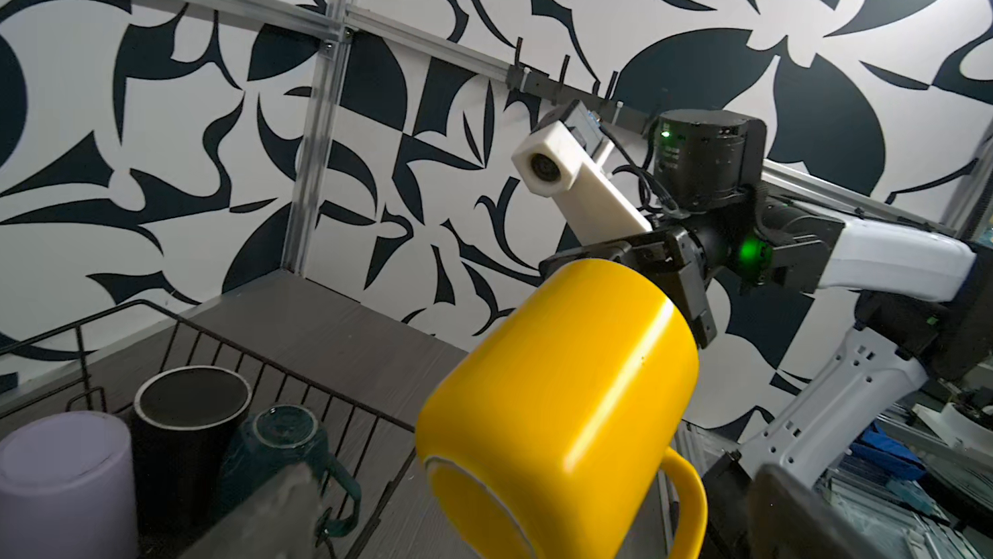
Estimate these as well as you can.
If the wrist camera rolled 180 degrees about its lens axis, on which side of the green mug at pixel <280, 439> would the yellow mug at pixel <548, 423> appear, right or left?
left

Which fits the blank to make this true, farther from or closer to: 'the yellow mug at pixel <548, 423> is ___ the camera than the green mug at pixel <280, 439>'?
closer to

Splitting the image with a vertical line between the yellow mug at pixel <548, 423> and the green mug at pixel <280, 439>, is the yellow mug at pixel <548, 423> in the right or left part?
right

